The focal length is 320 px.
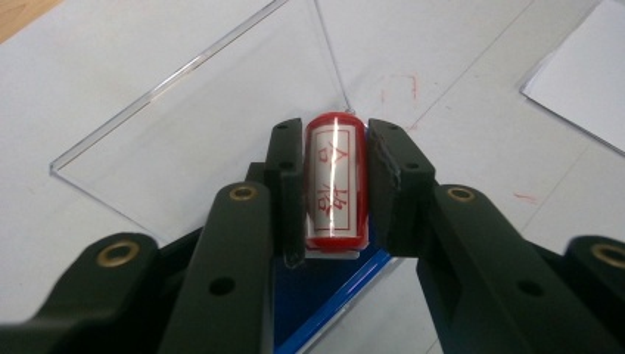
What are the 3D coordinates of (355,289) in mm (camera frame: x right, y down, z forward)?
(24, 62, 173)

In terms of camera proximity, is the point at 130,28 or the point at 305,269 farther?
the point at 130,28

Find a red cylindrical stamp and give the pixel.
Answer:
[335,177]

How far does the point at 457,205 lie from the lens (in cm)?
7.5

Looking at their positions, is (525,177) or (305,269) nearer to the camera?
(305,269)

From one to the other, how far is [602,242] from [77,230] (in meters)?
0.26

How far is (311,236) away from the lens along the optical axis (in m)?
0.10

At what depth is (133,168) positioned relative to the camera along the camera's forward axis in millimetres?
222

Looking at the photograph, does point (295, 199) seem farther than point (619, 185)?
No

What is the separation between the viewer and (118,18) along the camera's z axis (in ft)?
0.88

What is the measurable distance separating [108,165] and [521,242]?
0.807 ft

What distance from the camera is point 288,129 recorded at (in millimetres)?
108

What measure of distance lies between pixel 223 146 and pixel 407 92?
0.14 m

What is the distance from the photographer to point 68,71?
25.3 centimetres

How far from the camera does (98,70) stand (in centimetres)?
25.2

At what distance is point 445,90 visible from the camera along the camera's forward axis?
0.733 feet

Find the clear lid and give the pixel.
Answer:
(183, 117)

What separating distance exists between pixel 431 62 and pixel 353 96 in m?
0.06

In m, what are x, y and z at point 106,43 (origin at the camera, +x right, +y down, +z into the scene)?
(-0.168, -0.109, 0.260)
